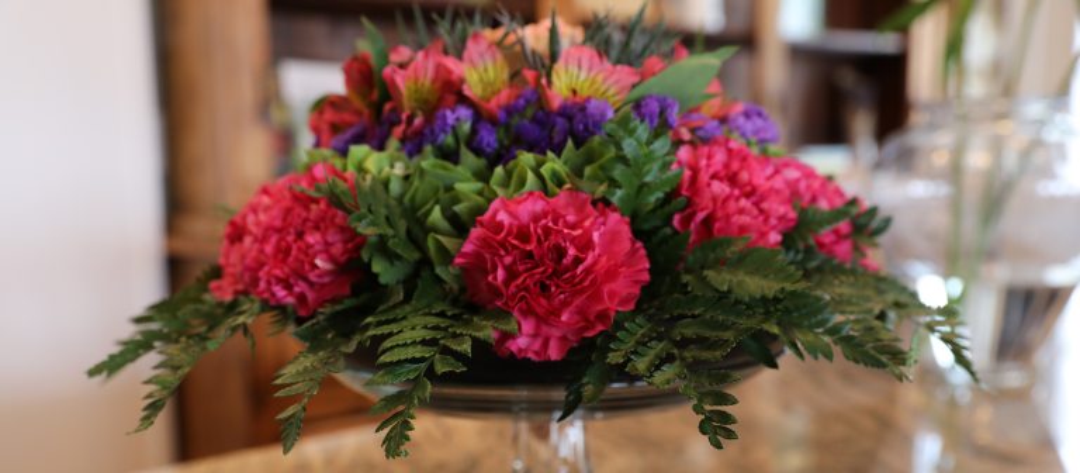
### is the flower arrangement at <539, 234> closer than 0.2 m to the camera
no

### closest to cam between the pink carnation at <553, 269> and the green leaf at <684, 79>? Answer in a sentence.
That's the pink carnation.

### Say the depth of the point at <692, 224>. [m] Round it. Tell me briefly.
0.44 m, roughly.

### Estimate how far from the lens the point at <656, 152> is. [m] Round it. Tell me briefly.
Approximately 0.44 m.

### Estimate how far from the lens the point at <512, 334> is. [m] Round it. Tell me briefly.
About 0.41 m from the camera.

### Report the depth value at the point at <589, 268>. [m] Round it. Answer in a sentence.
The depth is 0.41 m.

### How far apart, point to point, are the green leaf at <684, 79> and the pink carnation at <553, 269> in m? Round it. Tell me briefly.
approx 0.11 m

